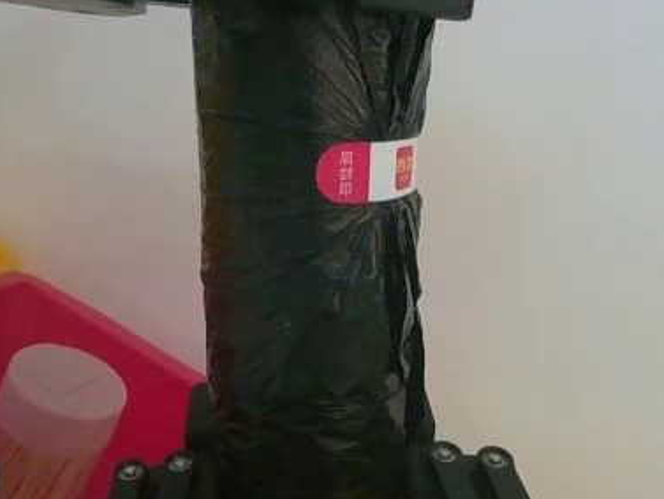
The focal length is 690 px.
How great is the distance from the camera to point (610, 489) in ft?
1.247

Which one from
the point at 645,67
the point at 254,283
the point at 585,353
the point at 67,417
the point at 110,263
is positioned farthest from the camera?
the point at 110,263

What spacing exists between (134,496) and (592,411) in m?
0.299

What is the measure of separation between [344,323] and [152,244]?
300mm

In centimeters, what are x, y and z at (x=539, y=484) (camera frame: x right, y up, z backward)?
(11.5, -13.1, -38.9)

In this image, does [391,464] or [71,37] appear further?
[71,37]

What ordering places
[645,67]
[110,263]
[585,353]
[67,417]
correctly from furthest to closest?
[110,263]
[585,353]
[645,67]
[67,417]

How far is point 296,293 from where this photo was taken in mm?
127

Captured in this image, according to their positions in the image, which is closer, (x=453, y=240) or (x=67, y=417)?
(x=67, y=417)

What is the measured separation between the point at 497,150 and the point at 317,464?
0.841 feet

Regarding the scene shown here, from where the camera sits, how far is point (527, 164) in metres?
0.360

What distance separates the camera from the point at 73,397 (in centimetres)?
26.4

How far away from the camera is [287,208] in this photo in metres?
0.121

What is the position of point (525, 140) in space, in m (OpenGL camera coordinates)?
(0.096, 0.054, -0.357)

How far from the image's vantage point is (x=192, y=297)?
40.8 centimetres

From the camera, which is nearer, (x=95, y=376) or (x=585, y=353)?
(x=95, y=376)

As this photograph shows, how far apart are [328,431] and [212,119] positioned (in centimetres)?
6.4

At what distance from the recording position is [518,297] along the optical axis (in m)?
0.372

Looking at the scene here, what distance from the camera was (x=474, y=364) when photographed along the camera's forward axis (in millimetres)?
384

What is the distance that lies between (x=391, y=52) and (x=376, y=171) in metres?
0.020

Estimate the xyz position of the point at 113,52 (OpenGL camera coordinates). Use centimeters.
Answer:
(-12.5, 11.3, -39.1)

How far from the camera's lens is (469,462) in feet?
0.487

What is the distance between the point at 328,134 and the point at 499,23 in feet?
0.863
